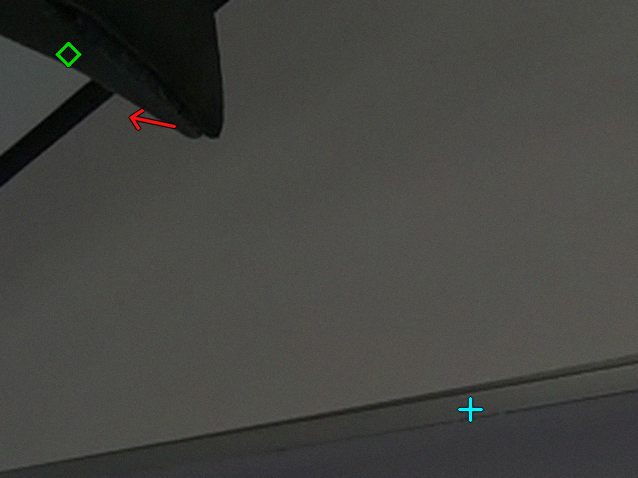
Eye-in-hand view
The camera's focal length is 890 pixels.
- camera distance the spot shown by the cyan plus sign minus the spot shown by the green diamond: 46 cm
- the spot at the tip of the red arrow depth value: 48 cm
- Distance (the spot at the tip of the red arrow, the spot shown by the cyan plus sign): 28 cm
